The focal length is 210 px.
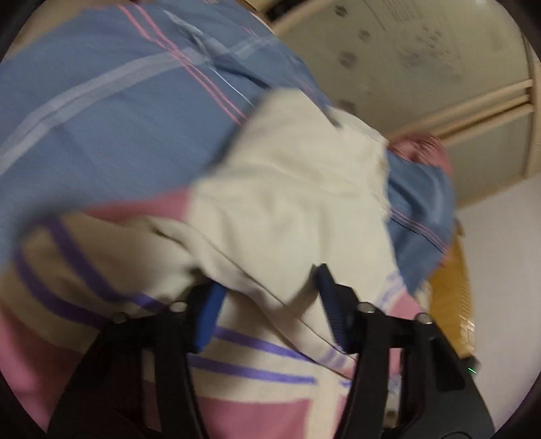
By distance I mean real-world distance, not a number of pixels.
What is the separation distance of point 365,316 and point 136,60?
0.748ft

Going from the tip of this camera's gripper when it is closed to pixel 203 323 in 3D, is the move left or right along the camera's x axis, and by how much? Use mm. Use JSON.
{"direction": "left", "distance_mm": 27}

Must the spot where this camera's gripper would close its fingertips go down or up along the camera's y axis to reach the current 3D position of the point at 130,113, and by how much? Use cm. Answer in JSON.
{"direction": "up", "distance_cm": 10.1}

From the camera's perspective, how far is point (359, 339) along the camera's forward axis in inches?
2.50

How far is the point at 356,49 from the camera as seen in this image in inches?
23.61

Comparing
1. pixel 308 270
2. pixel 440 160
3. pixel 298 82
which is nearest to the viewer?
pixel 308 270

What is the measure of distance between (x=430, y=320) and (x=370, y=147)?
0.360m

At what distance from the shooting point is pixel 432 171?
0.694 m

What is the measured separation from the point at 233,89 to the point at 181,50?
78 millimetres

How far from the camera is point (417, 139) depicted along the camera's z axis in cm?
84.9

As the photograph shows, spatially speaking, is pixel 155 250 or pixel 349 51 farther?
pixel 349 51

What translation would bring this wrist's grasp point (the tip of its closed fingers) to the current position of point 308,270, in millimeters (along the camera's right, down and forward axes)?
(23, -1, -9)

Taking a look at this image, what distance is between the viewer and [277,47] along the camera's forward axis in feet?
1.287

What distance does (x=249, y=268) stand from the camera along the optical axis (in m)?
0.098

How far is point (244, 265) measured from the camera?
0.097 metres

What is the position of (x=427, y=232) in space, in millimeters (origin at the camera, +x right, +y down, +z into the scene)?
(613, 70, 645)

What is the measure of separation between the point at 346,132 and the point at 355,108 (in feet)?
2.336

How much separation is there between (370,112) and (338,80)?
0.239 m

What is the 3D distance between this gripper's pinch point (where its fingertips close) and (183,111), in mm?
135

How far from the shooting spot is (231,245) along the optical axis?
0.096 meters

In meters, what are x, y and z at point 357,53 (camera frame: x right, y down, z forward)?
(0.364, -0.675, 0.615)

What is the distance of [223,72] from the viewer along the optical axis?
0.197 metres

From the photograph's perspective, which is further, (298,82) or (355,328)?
(298,82)

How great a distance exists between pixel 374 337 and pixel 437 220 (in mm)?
837

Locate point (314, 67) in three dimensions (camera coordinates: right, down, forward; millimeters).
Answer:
(189, -628, 712)

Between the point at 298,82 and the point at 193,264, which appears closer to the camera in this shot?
the point at 193,264

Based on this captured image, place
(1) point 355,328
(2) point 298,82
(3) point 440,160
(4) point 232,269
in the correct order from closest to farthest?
(1) point 355,328
(4) point 232,269
(2) point 298,82
(3) point 440,160
